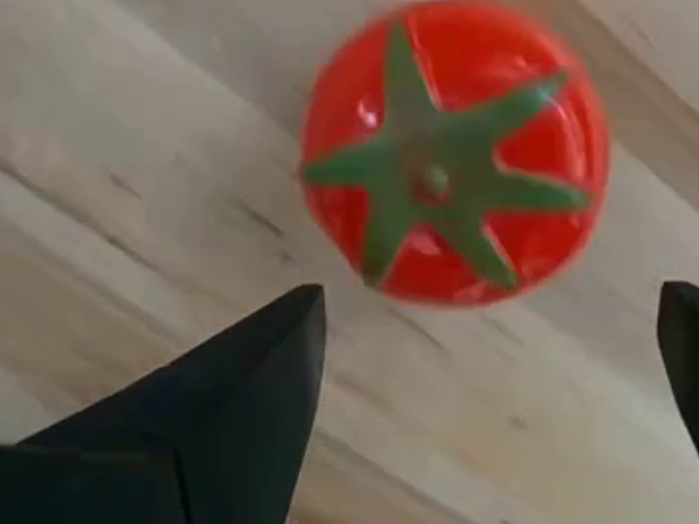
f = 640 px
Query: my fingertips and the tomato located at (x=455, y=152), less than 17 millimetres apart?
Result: No
